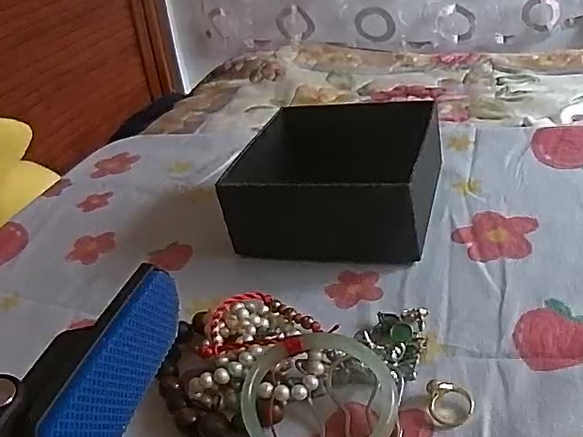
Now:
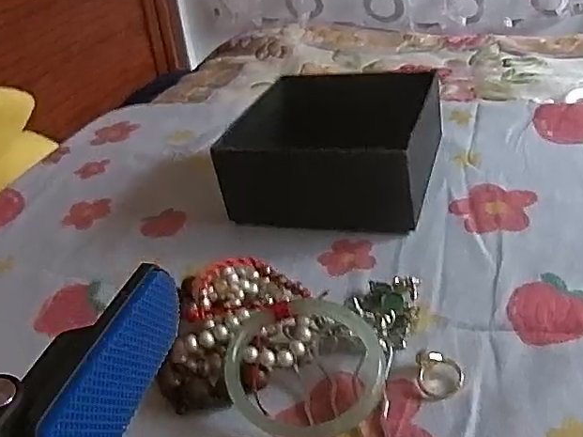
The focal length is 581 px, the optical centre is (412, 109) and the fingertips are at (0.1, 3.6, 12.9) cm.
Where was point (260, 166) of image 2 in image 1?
[264, 200]
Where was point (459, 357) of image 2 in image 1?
[468, 385]
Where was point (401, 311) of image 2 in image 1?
[410, 342]
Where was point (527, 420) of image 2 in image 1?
out of view
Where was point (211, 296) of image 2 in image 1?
[223, 332]
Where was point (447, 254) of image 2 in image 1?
[452, 282]
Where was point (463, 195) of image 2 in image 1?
[465, 224]
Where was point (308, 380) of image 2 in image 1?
[322, 413]
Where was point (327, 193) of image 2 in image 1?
[331, 226]
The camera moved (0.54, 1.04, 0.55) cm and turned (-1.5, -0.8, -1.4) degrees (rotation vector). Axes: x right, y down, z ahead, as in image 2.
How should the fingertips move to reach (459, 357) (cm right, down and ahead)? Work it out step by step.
Same point in image 1: (468, 385)
Lens distortion: too large to triangulate
Depth by eye ≈ 25.6 cm
Right of the camera ≈ 2.2 cm
Down from the camera ≈ 11.7 cm
Offset = (right, down, depth) − fingertips = (2.2, 11.7, 25.6) − (0.1, 3.6, 12.9) = (2.1, 8.1, 12.7) cm
Between the fingers? no
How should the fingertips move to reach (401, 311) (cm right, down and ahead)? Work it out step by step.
Same point in image 1: (410, 342)
Lens distortion: too large to triangulate
Depth by eye ≈ 28.1 cm
Right of the camera ≈ -0.6 cm
Down from the camera ≈ 10.2 cm
Offset = (right, down, depth) − fingertips = (-0.6, 10.2, 28.1) − (0.1, 3.6, 12.9) = (-0.7, 6.6, 15.2) cm
Between the fingers? no
